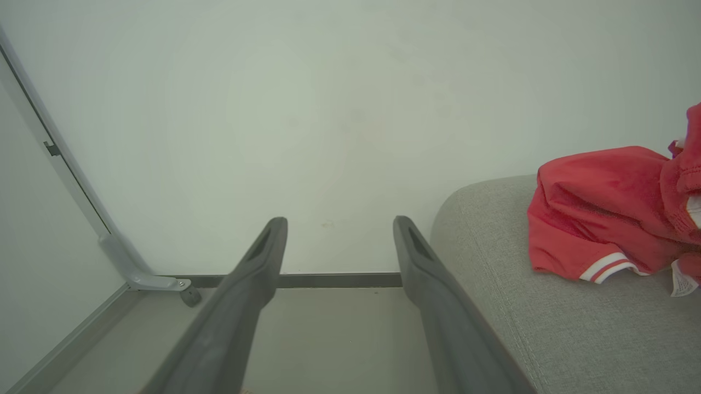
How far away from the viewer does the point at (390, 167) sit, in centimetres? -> The depth is 55.2 cm.
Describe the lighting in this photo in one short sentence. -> The lighting is dim and fairly even, with a slight greenish tint.
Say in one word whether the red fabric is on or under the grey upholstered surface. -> On
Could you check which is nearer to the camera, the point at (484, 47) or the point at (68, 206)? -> The point at (484, 47) is the nearer one.
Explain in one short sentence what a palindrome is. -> A palindrome is a word or phrase that reads the same forwards and backwards.
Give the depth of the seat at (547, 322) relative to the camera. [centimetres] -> Maybe 22.7 cm.
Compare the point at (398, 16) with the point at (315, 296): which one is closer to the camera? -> The point at (398, 16) is nearer.
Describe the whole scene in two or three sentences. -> A crumpled red garment with white-striped trim lies on a grey upholstered seat at the right. Behind it is a plain pale wall or panel, with a metal frame on a caster at the left. Two dark gripper fingers reach into view from the bottom.
